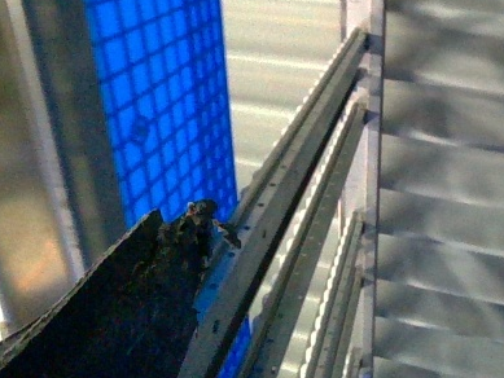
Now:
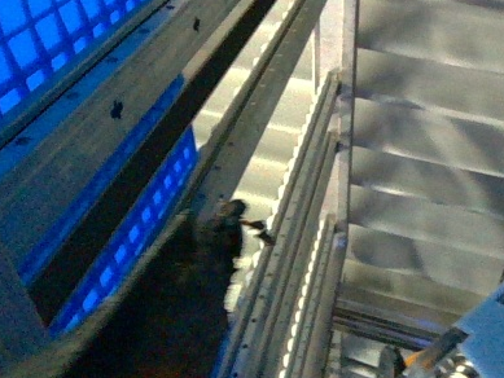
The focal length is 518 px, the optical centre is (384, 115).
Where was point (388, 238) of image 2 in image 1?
[413, 372]
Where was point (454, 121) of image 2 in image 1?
[473, 254]
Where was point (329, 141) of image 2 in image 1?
[355, 278]
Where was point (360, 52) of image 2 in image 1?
[382, 192]
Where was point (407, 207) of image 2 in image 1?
[431, 339]
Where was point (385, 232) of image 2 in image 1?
[410, 365]
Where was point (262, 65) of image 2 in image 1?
[302, 231]
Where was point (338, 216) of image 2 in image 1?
[364, 350]
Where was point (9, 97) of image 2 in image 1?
hidden
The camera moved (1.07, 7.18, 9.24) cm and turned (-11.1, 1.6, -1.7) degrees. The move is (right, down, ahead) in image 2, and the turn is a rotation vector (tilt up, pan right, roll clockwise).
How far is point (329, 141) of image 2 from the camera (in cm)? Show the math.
Match in image 1: (355, 278)
Lens distortion: small
Without the rotation = (355, 278) rotated by (11.1, -1.6, 1.7) degrees = (339, 172)
Parallax in y = 172 - 141 = 31 px
Pixels from centre = 172 - 115 = 57 px
Depth = (focal length · move down - pixels from centre · move ahead) / parallax = (518 · 7.18 - 57 · 9.24) / 31 = (3719.24 - 526.68) / 31 = 3192.56 / 31 = 103.0 cm
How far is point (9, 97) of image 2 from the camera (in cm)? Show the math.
Match in image 1: hidden, so can't triangulate
Depth ≈ 23.3 cm
